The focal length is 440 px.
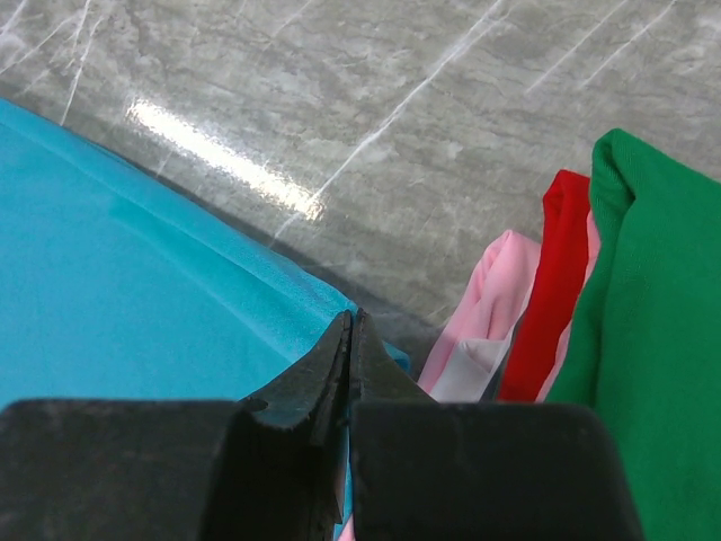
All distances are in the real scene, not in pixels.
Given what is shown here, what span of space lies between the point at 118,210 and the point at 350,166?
12.7cm

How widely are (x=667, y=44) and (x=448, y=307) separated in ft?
0.56

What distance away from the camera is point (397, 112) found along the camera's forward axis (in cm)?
23.2

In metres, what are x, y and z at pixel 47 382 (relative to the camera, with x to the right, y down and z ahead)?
(-0.179, 0.064, 0.244)

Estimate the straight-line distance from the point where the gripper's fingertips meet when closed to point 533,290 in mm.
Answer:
79

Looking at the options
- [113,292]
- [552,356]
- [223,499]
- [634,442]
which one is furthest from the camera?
[113,292]

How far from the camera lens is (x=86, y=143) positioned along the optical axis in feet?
0.80

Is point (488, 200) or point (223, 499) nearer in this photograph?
point (223, 499)

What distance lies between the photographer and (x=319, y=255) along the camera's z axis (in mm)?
237

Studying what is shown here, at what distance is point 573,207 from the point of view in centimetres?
18.3

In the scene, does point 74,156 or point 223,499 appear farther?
point 74,156

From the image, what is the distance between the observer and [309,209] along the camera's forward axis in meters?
0.24

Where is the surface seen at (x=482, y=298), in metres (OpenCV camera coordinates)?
(0.054, 0.014, 0.213)

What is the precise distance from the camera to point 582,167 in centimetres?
22.6

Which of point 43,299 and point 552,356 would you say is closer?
point 552,356

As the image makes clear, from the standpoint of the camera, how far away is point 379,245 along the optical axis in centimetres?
23.4

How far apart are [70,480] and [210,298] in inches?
8.25

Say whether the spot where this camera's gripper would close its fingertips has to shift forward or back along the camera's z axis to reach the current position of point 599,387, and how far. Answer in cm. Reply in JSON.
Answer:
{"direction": "back", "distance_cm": 2.2}

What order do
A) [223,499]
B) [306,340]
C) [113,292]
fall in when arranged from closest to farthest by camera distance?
[223,499]
[306,340]
[113,292]

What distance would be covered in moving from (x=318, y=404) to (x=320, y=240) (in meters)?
0.17

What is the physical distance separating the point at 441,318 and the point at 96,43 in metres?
0.24

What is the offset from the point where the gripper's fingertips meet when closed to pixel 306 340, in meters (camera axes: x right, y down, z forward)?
(-0.025, 0.017, 0.067)

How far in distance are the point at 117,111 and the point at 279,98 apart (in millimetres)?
93

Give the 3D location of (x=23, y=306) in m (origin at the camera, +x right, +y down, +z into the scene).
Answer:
(-0.193, 0.021, 0.244)

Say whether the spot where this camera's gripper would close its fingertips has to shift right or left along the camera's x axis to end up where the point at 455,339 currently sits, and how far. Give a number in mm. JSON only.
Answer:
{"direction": "right", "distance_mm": 47}

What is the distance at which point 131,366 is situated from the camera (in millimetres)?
237

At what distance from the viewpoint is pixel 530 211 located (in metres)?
0.23
